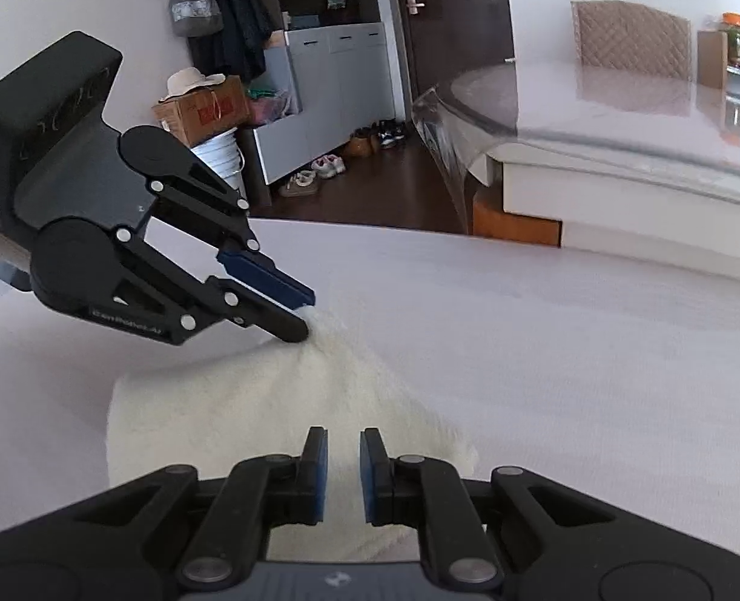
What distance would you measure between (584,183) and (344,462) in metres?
0.247

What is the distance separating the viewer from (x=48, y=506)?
171 mm

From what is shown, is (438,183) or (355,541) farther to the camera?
(438,183)

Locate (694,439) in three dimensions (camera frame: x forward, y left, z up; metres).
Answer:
(0.168, -0.158, -0.063)

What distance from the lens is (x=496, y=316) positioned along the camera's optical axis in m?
0.269

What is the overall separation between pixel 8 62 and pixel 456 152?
1.895 m

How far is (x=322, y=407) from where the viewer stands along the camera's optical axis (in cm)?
19.4

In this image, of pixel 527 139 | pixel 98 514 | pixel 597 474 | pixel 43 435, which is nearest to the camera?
pixel 98 514

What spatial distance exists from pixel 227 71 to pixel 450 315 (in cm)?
232.9

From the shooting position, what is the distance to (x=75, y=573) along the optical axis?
44 mm

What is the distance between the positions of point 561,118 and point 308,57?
2402 millimetres

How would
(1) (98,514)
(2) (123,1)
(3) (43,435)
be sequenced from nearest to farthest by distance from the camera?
(1) (98,514), (3) (43,435), (2) (123,1)

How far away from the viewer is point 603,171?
0.876 feet

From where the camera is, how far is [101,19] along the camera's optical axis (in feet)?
4.848

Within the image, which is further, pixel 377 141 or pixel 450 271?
pixel 377 141

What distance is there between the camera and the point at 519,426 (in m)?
0.196

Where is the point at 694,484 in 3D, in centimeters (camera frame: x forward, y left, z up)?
(14.8, -14.6, -7.7)

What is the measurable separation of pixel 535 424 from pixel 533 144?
0.185m

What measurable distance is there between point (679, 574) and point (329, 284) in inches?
11.51

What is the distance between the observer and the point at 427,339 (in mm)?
259

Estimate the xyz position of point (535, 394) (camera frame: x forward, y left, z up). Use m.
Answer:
(0.210, -0.083, -0.046)

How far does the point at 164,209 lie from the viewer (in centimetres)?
22.3

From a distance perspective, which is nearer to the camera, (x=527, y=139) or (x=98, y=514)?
(x=98, y=514)
